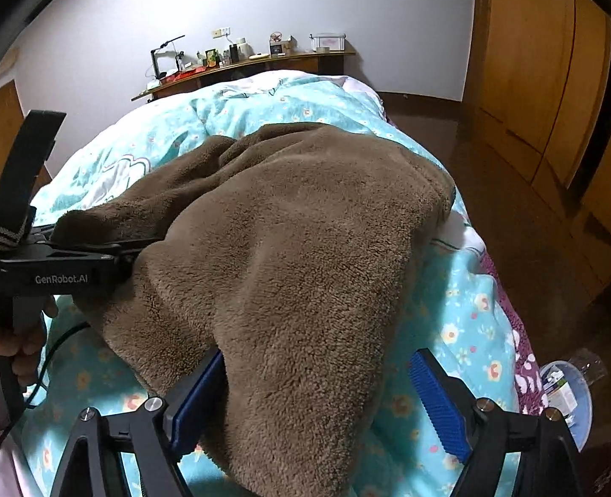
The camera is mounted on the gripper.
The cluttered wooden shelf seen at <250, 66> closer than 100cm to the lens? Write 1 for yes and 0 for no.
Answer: 0
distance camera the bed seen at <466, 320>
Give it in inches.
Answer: 6.1in
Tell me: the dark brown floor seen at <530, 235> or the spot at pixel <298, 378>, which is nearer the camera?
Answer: The spot at pixel <298, 378>
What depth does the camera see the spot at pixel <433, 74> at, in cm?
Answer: 216.5cm
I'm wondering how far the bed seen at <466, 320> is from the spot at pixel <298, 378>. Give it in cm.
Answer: 13.6cm
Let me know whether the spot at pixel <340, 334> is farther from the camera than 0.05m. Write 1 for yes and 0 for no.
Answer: 1
